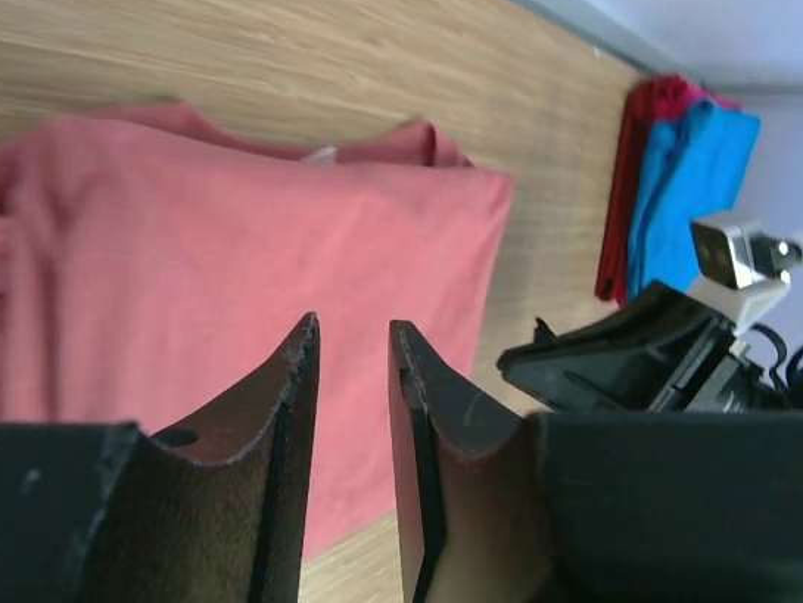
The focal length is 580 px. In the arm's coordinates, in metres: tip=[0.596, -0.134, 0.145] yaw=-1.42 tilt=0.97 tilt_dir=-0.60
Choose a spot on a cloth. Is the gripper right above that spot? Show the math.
Cloth: pixel (140, 249)
Where the gripper would land: (175, 258)
Gap right in the image ≈ -0.012 m
Gap up in the image ≈ 0.005 m
Image right, in the arm's axes = (cos(yaw), sin(yaw)) = (cos(-1.42), sin(-1.42)) = (0.150, -0.989)
Image up, in the arm's axes = (-sin(yaw), cos(yaw)) = (0.989, 0.150)
Move = gap right × image right + gap up × image up = -0.012 × (0.150, -0.989) + 0.005 × (0.989, 0.150) = (0.003, 0.013) m
Target = tip + move = (0.596, -0.134) + (0.003, 0.013) = (0.599, -0.121) m
Distance to move = √(0.003² + 0.013²) = 0.013 m
Lined up (within 0.02 m)? 0.013 < 0.02, so yes
